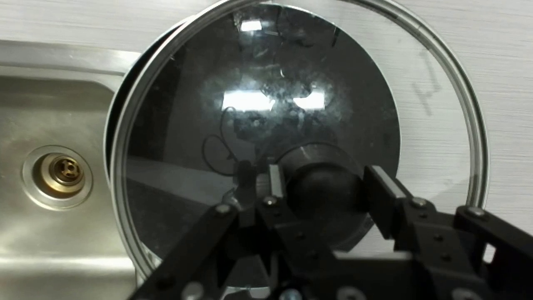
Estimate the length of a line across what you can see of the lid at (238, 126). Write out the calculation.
True span ≈ 23.6 cm
Opposite edges: (112, 152), (467, 80)
Span in pixels = sqrt((467 - 112)^2 + (152 - 80)^2) = 362 px
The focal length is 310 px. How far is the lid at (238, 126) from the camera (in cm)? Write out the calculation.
Depth = focal length * true span / span in pixels = 310 * 23.6 / 362 = 20.2 cm
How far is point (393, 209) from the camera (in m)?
0.132
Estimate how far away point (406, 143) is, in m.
0.380
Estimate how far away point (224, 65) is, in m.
0.195
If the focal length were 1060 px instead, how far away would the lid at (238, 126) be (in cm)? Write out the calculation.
Depth = focal length * true span / span in pixels = 1060 * 23.6 / 362 = 69.1 cm
